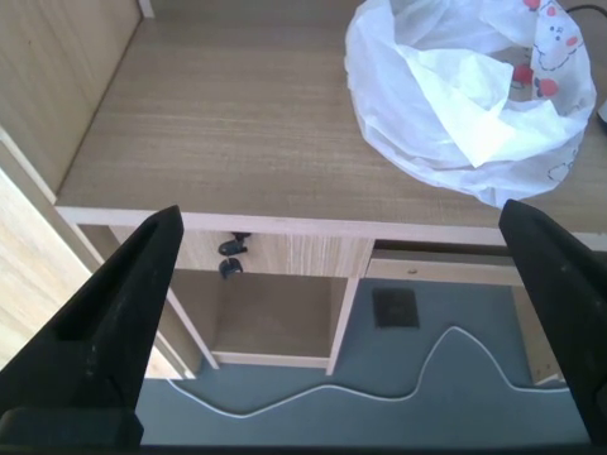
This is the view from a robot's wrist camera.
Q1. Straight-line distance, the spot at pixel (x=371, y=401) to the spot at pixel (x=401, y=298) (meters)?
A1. 0.278 m.

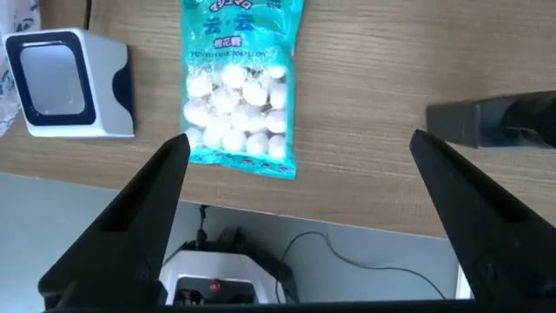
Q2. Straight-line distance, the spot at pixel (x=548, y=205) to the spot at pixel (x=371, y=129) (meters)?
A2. 0.193 m.

